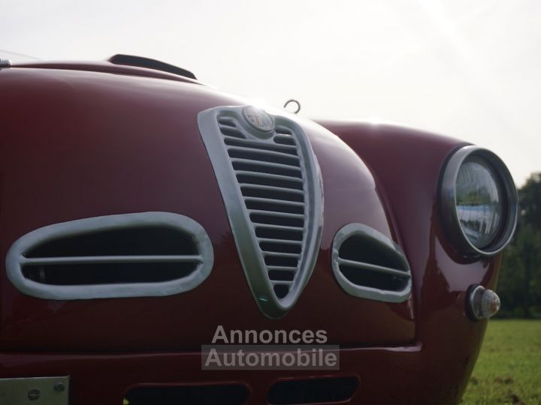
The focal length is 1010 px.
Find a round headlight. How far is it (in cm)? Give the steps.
Pixel: (478, 202)
Endpoints: (470, 146), (485, 255)
Size in pixels = sqrt((485 - 470)**2 + (255 - 146)**2) = 110 px
Real size ~ 21.1 cm
Distance from the camera = focal length * real size / size in pixels = 1010 * 21.1 / 110 = 193.7 cm
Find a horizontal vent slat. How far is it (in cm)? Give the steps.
Pixel: (110, 259)
Endpoints: (20, 261), (202, 258)
Size in pixels = sqrt((202 - 20)**2 + (261 - 258)**2) = 182 px
Real size ~ 25.9 cm
Distance from the camera = focal length * real size / size in pixels = 1010 * 25.9 / 182 = 143.7 cm
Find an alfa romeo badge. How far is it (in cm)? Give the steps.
Pixel: (258, 118)
Endpoints: (243, 109), (273, 128)
Size in pixels = sqrt((273 - 243)**2 + (128 - 109)**2) = 36 px
Real size ~ 5.9 cm
Distance from the camera = focal length * real size / size in pixels = 1010 * 5.9 / 36 = 165.5 cm
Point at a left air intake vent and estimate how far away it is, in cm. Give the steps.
Pixel: (111, 257)
Endpoints: (7, 265), (212, 251)
Size in pixels = sqrt((212 - 7)**2 + (265 - 251)**2) = 205 px
Real size ~ 29.8 cm
Distance from the camera = focal length * real size / size in pixels = 1010 * 29.8 / 205 = 146.8 cm
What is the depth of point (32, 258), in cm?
141.4
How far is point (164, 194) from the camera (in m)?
1.505
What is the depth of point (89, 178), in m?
1.480
